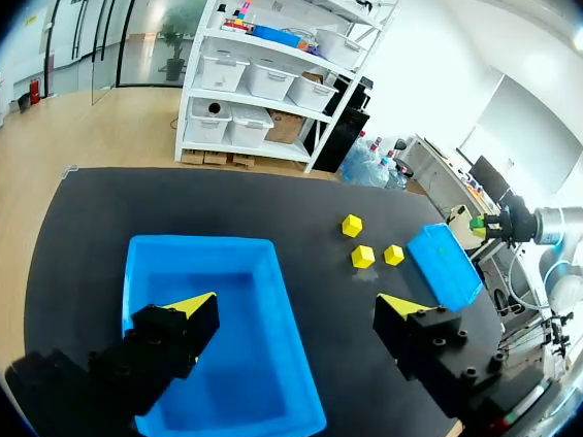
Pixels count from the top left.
The point at (x=360, y=213) further away than the point at (x=218, y=287)? (Y/N) Y.
please estimate depth for the point at (x=190, y=280)
No need to be exact. 10 inches.
Depth to the point at (x=164, y=145), please. No need to be exact. 58 inches.
Which of the point at (x=229, y=269) and the point at (x=463, y=98) is at the greater distance from the camera? The point at (x=463, y=98).
What is the true 3D distance from the point at (x=229, y=269) to the point at (x=360, y=213)? No need to be exact. 14 inches.
How far away from the viewer does the point at (x=124, y=137) sit? No need to be exact. 52 inches.
